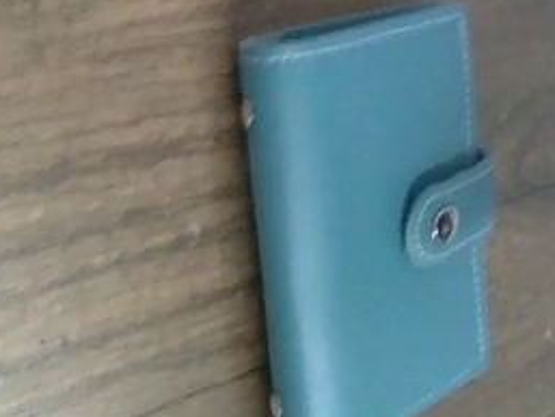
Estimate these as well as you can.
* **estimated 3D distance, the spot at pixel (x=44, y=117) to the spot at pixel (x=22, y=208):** 0.019 m
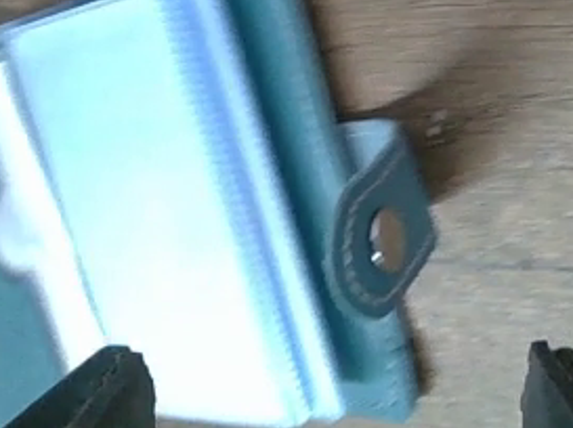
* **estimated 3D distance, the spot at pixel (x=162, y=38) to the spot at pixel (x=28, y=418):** 0.095 m
